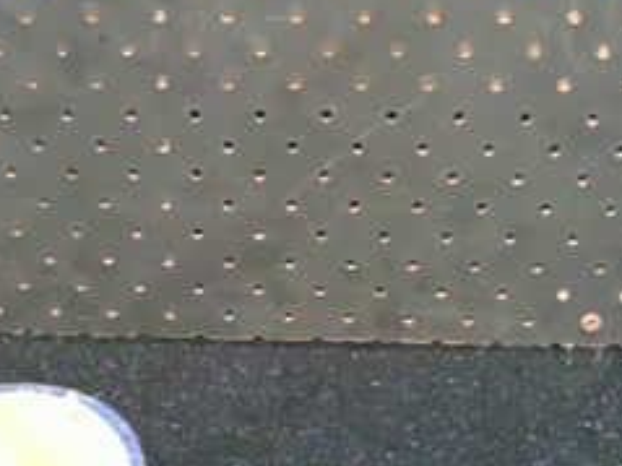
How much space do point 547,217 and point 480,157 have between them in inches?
1.56

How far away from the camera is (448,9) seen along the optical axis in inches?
12.72

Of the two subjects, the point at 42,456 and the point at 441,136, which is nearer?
the point at 42,456

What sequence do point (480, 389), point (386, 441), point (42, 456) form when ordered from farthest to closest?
point (480, 389) → point (386, 441) → point (42, 456)

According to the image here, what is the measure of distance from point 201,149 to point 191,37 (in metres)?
0.045

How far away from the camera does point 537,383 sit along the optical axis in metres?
0.364

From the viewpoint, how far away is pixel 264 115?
338mm

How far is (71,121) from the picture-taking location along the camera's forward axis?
338 millimetres

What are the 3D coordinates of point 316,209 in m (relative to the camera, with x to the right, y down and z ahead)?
(0.001, -0.010, 0.356)

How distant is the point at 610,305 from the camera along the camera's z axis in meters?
0.379

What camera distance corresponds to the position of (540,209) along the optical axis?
0.359 m

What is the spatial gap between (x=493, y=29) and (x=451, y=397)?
14.6 cm

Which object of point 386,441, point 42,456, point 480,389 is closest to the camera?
point 42,456

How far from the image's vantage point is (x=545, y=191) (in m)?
0.356

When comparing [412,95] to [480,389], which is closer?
[412,95]

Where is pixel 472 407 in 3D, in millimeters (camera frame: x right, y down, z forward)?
(64, 70, 351)

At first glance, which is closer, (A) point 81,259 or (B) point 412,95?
(B) point 412,95

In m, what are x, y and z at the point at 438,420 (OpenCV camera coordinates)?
(0.049, 0.074, 0.342)

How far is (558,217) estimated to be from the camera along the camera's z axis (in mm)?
361

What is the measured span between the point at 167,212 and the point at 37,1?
9.9 cm

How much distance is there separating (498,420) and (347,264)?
3.41 inches

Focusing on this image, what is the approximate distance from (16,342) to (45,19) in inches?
5.72

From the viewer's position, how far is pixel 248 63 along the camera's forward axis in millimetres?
330
